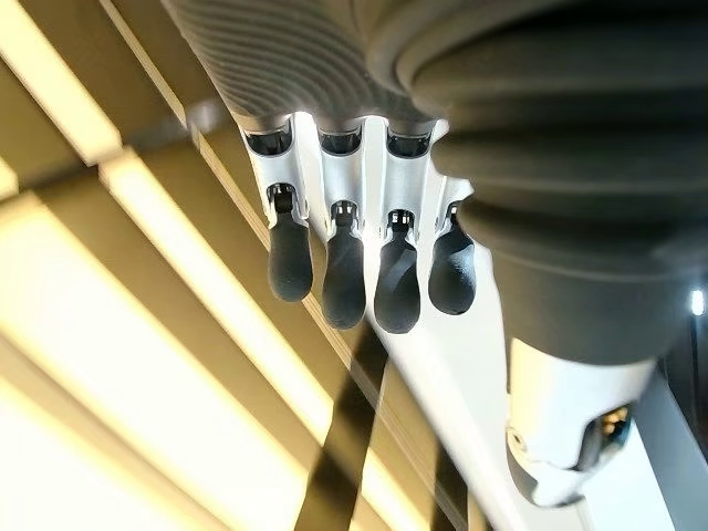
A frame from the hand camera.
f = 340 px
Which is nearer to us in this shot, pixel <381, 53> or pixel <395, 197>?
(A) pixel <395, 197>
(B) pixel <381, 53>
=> B
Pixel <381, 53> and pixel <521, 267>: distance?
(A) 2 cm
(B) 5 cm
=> B
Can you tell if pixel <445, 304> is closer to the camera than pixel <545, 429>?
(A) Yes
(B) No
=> B
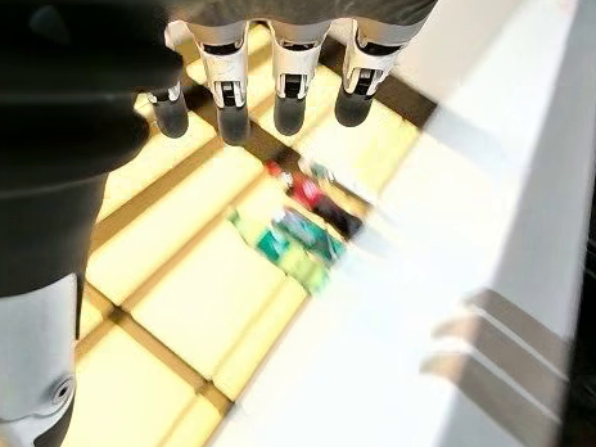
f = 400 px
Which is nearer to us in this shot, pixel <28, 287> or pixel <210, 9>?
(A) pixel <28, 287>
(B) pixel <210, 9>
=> A
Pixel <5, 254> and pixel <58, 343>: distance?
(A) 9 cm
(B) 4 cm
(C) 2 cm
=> C
